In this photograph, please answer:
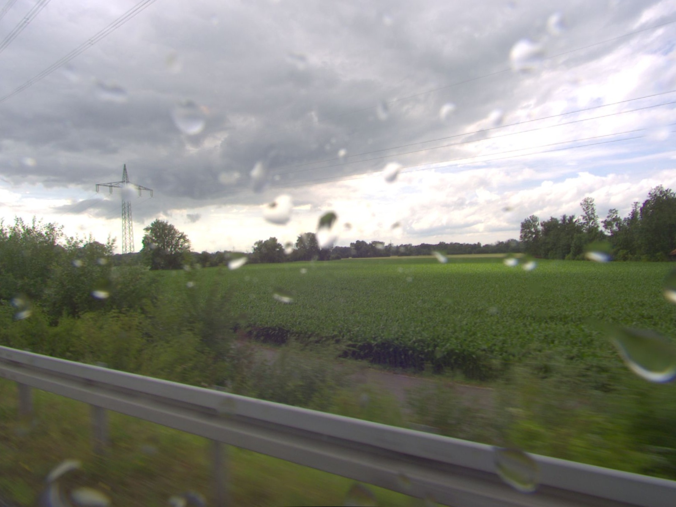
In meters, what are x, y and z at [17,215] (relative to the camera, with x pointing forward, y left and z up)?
(17.20, 13.51, 1.55)

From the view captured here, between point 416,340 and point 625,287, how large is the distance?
132ft

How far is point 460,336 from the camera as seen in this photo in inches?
878

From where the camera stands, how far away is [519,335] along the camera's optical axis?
74.2 ft

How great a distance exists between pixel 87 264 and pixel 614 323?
92.9ft

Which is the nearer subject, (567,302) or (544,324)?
(544,324)

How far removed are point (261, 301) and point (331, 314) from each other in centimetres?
1211

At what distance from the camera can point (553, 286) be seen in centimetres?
4967

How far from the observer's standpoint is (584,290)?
1786 inches

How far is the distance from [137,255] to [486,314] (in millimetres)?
24284

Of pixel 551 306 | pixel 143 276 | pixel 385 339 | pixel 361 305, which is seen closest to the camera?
pixel 143 276

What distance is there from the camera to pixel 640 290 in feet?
144

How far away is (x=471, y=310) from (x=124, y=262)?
26.6 meters

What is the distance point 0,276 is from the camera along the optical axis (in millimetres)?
12813

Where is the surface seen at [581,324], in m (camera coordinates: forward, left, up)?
(27.06, -15.71, -4.41)

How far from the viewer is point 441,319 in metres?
27.6

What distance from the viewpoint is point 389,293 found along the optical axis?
46.2m

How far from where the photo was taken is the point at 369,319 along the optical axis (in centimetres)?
2776

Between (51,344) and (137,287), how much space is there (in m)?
3.60

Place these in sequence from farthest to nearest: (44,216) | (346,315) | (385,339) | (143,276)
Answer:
(346,315) → (385,339) → (44,216) → (143,276)

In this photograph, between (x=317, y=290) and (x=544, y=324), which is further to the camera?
(x=317, y=290)

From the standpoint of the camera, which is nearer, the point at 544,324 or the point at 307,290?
the point at 544,324

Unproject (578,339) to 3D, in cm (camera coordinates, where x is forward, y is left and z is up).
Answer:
(2085, -1195, -414)
